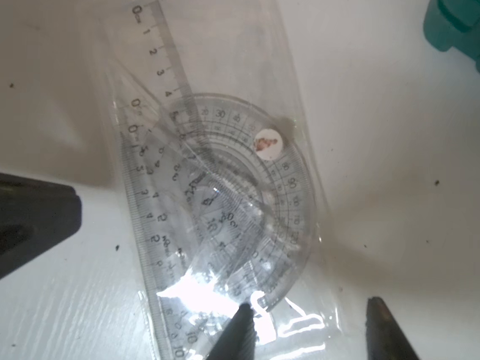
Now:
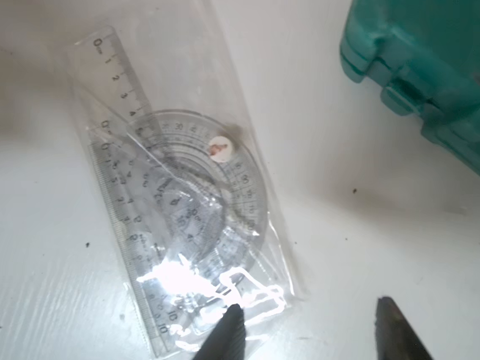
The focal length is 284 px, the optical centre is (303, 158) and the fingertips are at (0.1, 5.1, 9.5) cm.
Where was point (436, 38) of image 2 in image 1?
out of view
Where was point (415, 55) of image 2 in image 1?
out of view
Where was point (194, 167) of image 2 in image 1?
[234, 163]
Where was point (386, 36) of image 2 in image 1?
out of view
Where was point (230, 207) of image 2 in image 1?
[272, 214]
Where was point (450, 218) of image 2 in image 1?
out of view
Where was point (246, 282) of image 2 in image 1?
[282, 307]
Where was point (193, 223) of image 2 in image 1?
[227, 229]
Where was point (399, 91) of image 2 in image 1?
out of view
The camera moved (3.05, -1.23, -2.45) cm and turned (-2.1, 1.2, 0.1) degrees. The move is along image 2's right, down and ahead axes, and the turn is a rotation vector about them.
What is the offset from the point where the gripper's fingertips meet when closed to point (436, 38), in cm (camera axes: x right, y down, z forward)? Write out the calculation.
Match in image 1: out of view, so can't triangulate
Depth ≈ 9.4 cm
Right of the camera ≈ 4.4 cm
Down from the camera ≈ -3.7 cm
Offset = (right, down, depth) − fingertips = (4.4, -3.7, 9.4) − (0.1, 5.1, 9.5) = (4.3, -8.8, -0.1) cm
If I closed now, would that point be between the fingertips? no
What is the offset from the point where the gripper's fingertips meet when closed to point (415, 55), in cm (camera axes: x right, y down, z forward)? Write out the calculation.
Match in image 1: out of view, so can't triangulate
Depth ≈ 9.7 cm
Right of the camera ≈ 3.8 cm
Down from the camera ≈ -3.3 cm
Offset = (right, down, depth) − fingertips = (3.8, -3.3, 9.7) − (0.1, 5.1, 9.5) = (3.7, -8.4, 0.2) cm
If I closed now, would that point be between the fingertips? no
